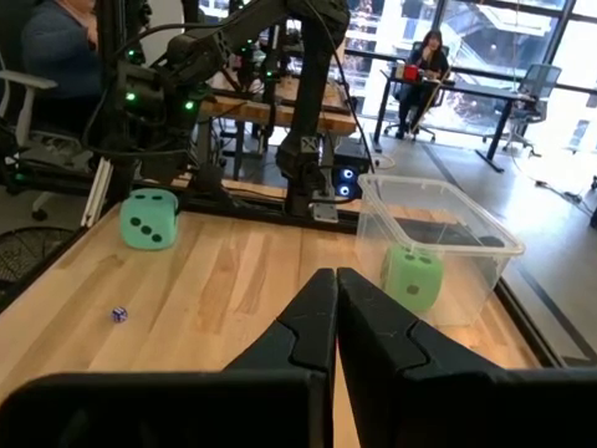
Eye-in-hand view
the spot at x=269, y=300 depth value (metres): 0.607
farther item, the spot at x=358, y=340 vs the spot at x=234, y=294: spot at x=234, y=294
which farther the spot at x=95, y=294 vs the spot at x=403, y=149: spot at x=403, y=149
